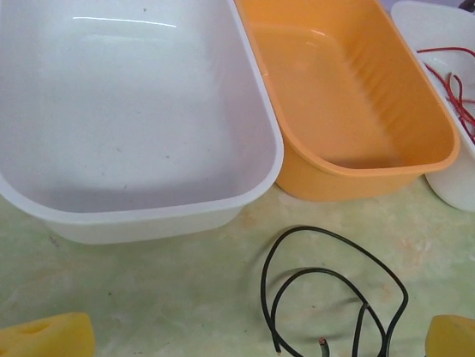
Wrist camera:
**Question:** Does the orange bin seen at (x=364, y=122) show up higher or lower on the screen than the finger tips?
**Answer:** Higher

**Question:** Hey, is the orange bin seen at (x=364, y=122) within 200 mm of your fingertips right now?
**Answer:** No

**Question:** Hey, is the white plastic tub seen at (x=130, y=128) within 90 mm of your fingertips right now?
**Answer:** No

